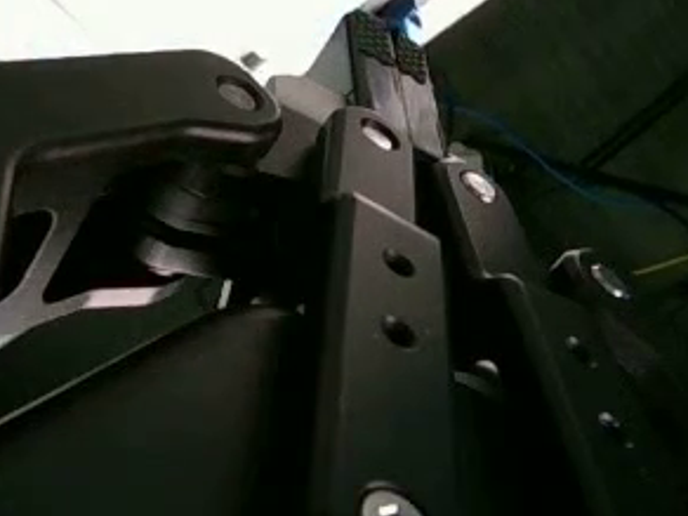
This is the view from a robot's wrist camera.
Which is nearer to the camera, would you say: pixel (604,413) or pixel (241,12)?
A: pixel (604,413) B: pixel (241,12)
A
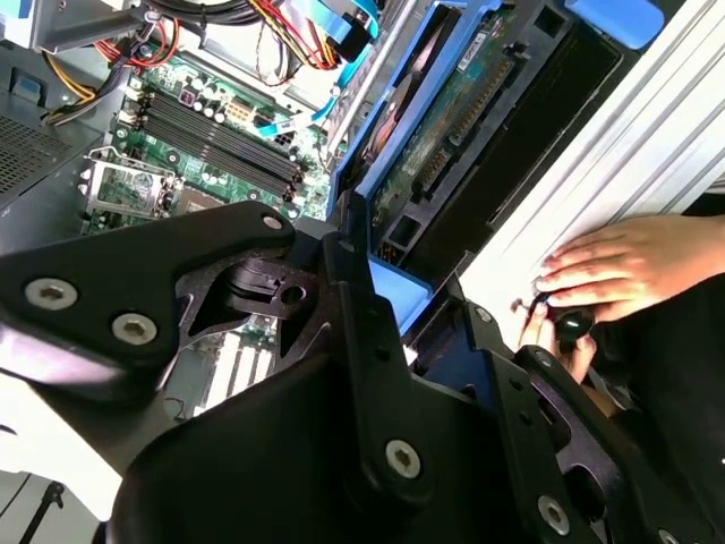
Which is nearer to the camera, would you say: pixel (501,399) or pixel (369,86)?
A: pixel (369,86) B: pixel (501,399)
B
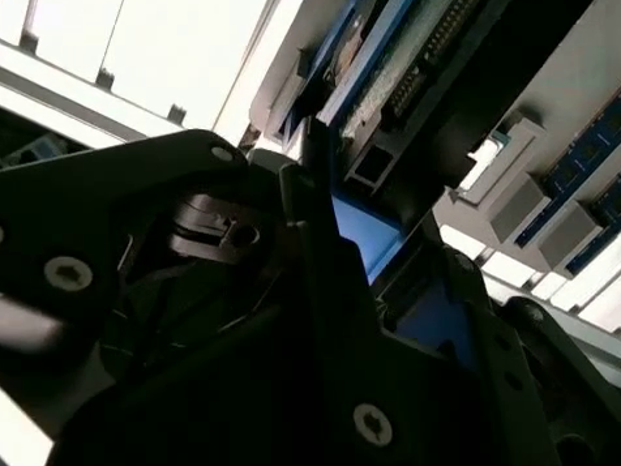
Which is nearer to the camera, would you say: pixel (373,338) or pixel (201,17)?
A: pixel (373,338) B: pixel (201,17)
A
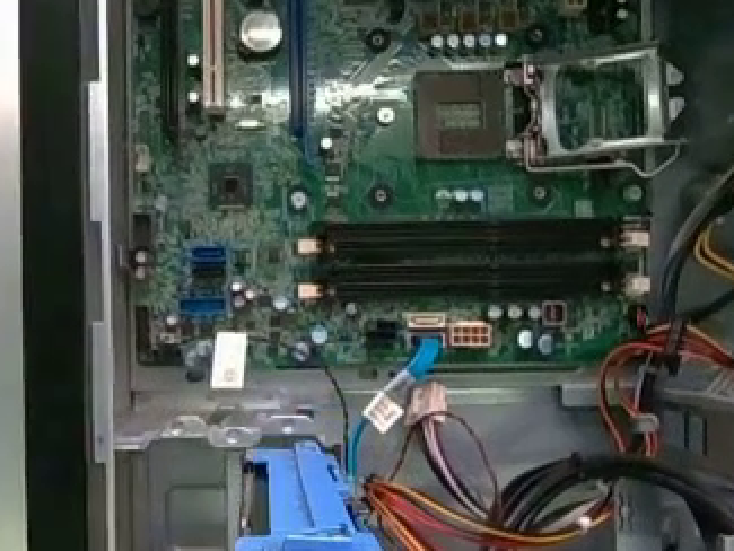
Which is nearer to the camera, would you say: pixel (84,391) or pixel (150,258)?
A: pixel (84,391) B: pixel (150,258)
A
